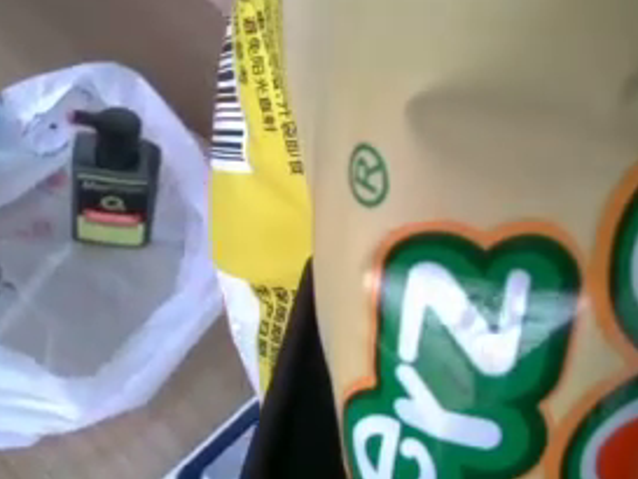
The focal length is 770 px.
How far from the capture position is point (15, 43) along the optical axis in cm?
70.9

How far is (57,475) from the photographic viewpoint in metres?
0.521

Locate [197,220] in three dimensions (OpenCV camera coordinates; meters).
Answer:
(-0.097, -0.014, 0.614)

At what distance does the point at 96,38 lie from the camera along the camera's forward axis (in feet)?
2.442

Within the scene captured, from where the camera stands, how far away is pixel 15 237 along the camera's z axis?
60.2cm

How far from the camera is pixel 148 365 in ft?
1.847

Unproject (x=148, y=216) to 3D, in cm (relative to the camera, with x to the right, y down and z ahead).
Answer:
(-13.5, -1.7, 60.6)

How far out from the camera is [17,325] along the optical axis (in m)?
0.559

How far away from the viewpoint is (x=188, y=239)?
59.4 cm

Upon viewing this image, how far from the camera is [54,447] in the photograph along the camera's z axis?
20.91 inches

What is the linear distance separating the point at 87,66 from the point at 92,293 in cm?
18.1

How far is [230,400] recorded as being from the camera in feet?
1.934

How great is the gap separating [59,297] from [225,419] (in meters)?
0.157

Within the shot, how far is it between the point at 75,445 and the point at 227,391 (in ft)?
0.392

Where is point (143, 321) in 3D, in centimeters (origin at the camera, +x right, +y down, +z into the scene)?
(-12.8, 6.0, 55.3)

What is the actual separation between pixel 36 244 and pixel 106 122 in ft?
0.383
